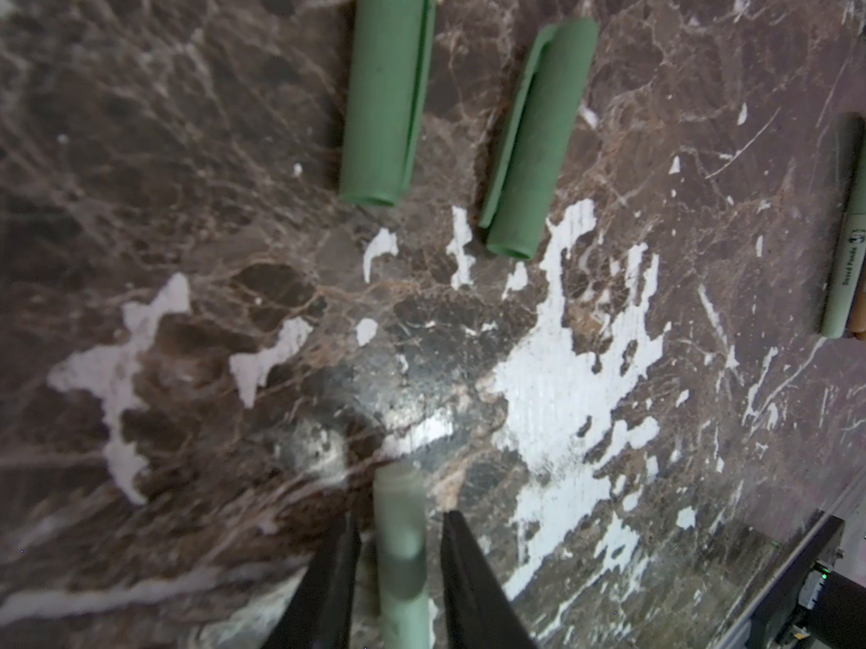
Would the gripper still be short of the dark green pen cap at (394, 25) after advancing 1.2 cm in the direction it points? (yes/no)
Yes.
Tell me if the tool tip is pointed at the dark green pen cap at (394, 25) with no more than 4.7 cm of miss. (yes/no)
No.
